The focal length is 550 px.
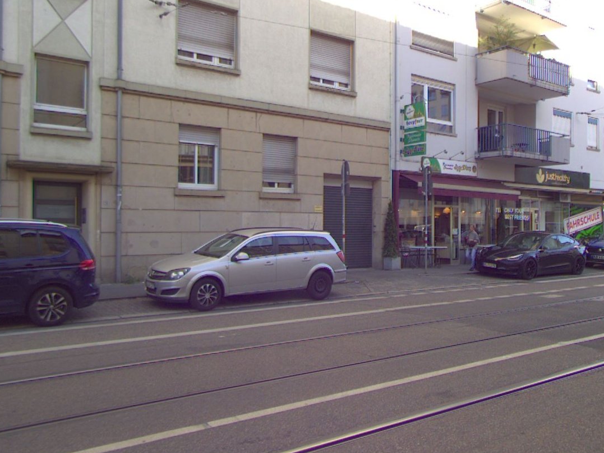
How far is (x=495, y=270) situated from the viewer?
17.4 m

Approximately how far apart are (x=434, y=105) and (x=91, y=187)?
16822 millimetres

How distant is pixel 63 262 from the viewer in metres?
9.28

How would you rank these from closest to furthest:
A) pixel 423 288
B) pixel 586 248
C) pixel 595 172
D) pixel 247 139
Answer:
pixel 423 288, pixel 247 139, pixel 586 248, pixel 595 172

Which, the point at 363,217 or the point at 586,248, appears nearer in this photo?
the point at 363,217

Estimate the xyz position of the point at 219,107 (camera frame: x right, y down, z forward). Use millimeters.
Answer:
(-2218, -3124, 15168)

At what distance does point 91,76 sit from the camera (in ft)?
43.8

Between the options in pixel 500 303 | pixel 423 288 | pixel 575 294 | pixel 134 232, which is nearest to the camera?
pixel 500 303

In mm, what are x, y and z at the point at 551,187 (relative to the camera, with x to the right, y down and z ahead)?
(11936, -1786, 25618)

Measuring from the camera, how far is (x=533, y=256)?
1680 cm

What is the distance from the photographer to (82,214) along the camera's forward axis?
13382 mm

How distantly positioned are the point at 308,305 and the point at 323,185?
7675mm

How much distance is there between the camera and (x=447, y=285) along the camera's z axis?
44.9ft

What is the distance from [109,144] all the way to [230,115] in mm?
3315

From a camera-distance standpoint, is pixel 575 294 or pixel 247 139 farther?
pixel 247 139

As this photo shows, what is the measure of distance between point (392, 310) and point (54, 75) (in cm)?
1436

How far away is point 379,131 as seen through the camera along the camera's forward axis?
18.4 metres

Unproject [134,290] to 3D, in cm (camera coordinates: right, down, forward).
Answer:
(-356, 130, 1211)

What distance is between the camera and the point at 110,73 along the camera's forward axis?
13579 millimetres

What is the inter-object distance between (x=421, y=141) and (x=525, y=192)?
864 cm

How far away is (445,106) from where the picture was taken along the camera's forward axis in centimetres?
2068

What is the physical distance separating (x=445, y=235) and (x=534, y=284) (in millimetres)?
7948

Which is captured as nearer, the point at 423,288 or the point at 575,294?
the point at 575,294
